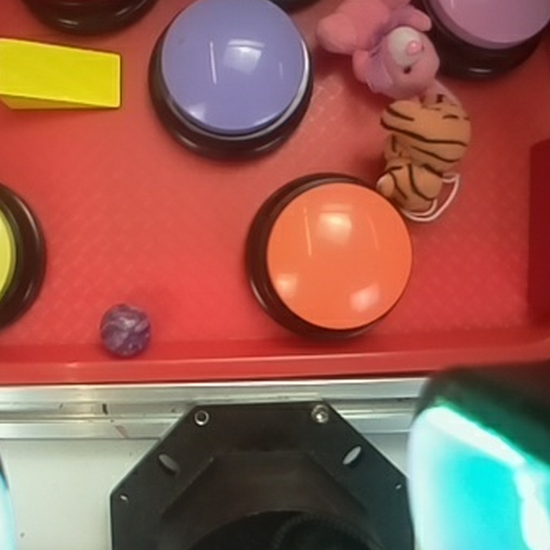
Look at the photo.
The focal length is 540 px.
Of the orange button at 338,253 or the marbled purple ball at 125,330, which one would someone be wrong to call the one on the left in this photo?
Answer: The orange button
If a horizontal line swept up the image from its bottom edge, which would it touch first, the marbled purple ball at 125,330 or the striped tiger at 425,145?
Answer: The marbled purple ball
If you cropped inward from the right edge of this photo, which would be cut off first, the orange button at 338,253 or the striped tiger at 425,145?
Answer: The striped tiger
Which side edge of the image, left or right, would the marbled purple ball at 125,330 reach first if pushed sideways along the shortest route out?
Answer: Left
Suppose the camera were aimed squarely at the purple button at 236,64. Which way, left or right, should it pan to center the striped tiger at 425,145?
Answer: Right
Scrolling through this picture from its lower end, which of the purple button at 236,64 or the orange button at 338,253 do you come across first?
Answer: The orange button
